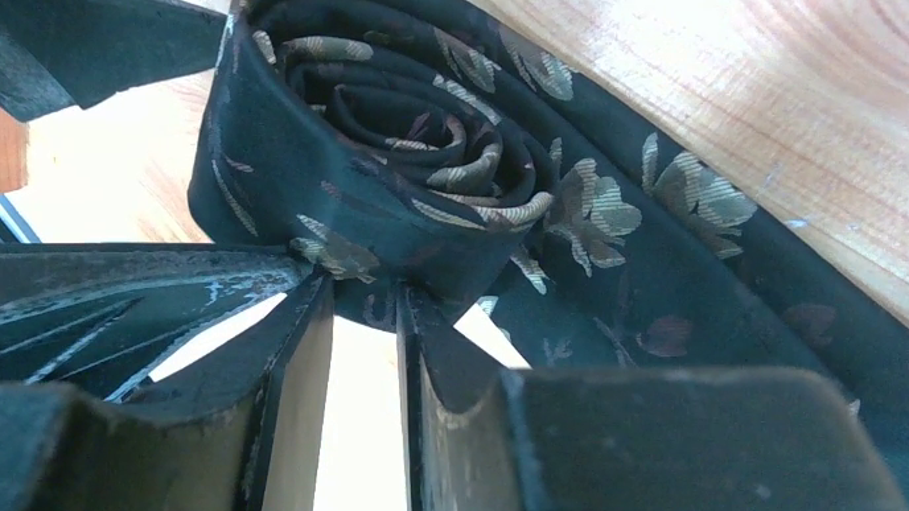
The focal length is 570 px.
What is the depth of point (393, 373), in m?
0.21
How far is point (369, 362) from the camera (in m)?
0.22
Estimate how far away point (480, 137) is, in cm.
13.4
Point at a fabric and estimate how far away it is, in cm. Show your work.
Pixel: (416, 152)
Opposite edges: (209, 101), (835, 270)
Apparent size = sqrt((835 - 209)**2 + (270 - 101)**2) = 648 px
True size ~ 13.8 cm
Depth = focal length * true size / apparent size = 570 * 13.8 / 648 = 12.1 cm
